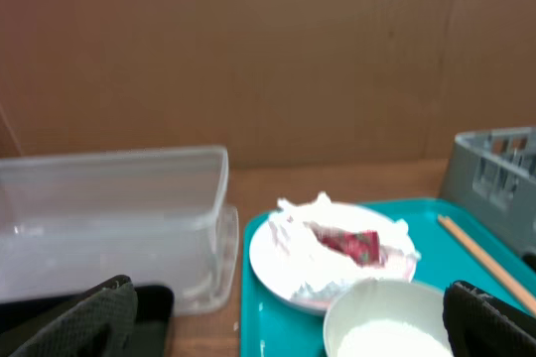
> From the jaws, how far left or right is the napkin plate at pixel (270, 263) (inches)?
1.0 in left
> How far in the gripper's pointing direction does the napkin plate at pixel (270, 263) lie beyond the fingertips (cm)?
21.2 cm
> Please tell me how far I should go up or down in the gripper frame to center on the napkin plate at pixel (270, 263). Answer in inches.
6.7 in down
